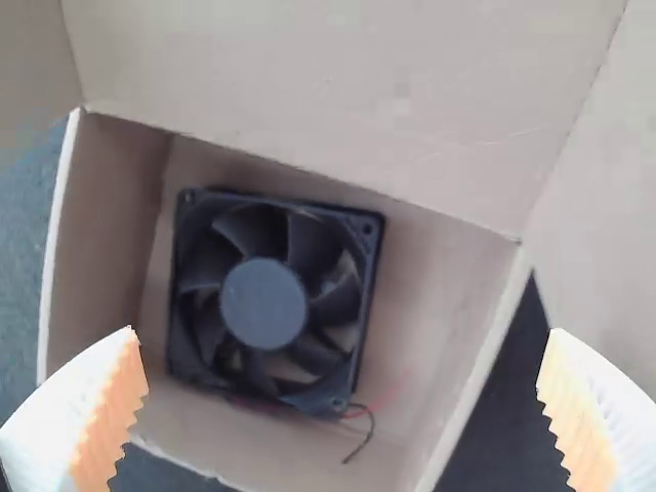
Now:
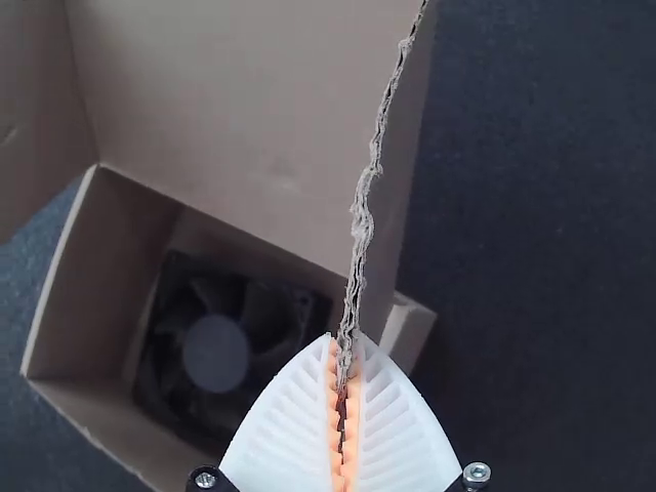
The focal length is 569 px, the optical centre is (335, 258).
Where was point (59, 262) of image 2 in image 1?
[55, 249]
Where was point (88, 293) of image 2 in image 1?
[93, 269]
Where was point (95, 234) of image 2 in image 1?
[90, 198]
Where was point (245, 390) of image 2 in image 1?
[305, 337]
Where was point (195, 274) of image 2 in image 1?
[219, 213]
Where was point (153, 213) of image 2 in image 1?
[148, 149]
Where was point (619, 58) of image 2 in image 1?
out of view
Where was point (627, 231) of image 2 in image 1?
out of view
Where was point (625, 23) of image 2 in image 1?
out of view
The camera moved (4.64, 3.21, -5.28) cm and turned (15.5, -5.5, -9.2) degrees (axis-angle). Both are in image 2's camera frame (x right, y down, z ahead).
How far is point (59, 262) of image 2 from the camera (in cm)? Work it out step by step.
In image 1: (55, 249)
Lens distortion: too large to triangulate
Depth by eye ≈ 25.3 cm
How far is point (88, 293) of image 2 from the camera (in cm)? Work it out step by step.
In image 1: (93, 269)
Lens distortion: too large to triangulate
Depth by eye ≈ 28.2 cm
